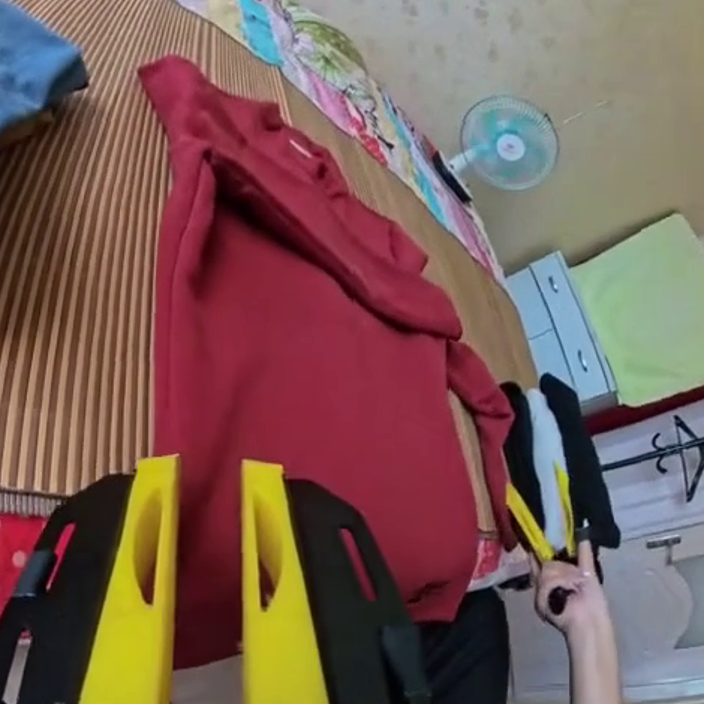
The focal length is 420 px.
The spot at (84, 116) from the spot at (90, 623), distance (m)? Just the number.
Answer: 0.417
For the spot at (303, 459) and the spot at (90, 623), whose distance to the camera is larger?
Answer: spot at (303, 459)
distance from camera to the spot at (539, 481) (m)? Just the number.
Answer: 0.882
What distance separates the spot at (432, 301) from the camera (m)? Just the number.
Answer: 0.673
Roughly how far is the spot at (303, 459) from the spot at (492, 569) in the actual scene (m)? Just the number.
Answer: 0.483
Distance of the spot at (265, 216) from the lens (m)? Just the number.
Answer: 0.411
